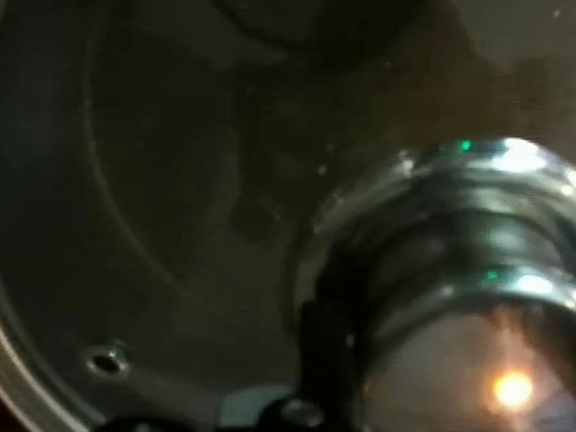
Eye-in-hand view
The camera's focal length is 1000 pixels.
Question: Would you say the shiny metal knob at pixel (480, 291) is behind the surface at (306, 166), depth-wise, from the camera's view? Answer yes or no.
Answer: no

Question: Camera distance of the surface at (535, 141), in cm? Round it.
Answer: about 18 centimetres

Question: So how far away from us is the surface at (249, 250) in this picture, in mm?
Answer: about 185 millimetres

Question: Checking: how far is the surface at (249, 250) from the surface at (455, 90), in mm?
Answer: about 47 millimetres

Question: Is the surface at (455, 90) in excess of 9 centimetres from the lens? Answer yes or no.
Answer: yes

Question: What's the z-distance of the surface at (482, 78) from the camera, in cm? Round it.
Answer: about 17 centimetres

